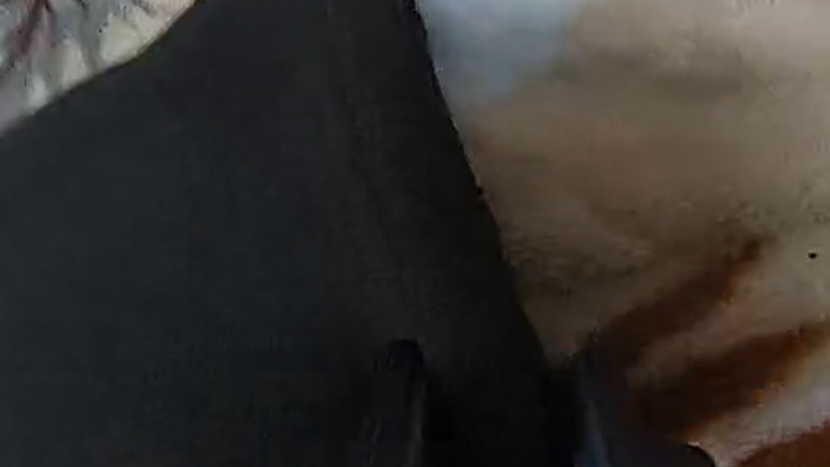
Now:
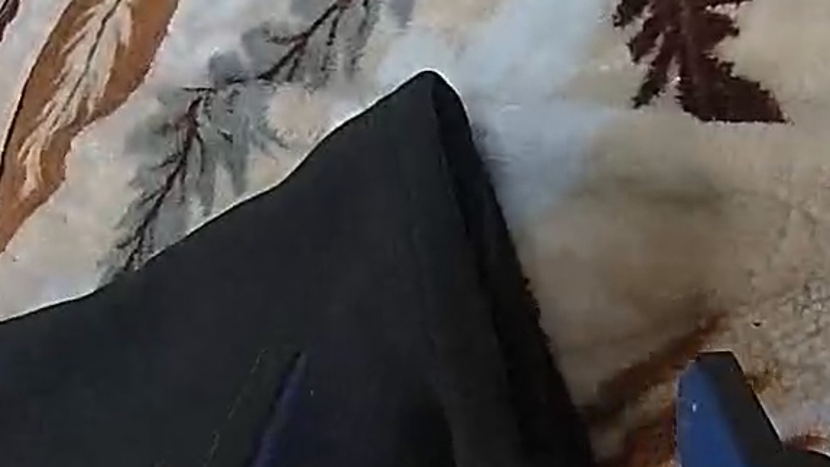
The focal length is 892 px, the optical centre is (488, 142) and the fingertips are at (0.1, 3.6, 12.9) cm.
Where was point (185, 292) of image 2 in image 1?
[29, 195]
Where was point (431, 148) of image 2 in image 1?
out of view
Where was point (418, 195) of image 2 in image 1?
[332, 62]
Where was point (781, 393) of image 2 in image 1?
out of view
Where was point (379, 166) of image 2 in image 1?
[294, 16]
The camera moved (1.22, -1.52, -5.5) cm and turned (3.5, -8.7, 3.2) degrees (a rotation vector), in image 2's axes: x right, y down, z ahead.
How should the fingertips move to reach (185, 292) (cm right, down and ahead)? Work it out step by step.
Match in image 1: (29, 195)
Lens distortion: too large to triangulate
Estimated depth ≈ 25.1 cm
Right of the camera ≈ -9.0 cm
Down from the camera ≈ 4.5 cm
Offset = (right, down, depth) - fingertips = (-9.0, 4.5, 25.1) - (0.1, 3.6, 12.9) = (-9.1, 0.9, 12.2) cm
Would the fingertips close on that exact spot? no
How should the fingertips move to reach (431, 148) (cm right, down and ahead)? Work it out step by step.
Match in image 1: out of view, so can't triangulate
Estimated depth ≈ 20.7 cm
Right of the camera = (x - centre x) · depth / focal length = (431 - 488) · 20.7 / 892 = -1.3 cm
Down from the camera = (y - centre y) · depth / focal length = (148 - 142) · 20.7 / 892 = 0.1 cm
Offset = (right, down, depth) - fingertips = (-1.3, 0.1, 20.7) - (0.1, 3.6, 12.9) = (-1.4, -3.5, 7.8) cm
Would the fingertips close on that exact spot? no
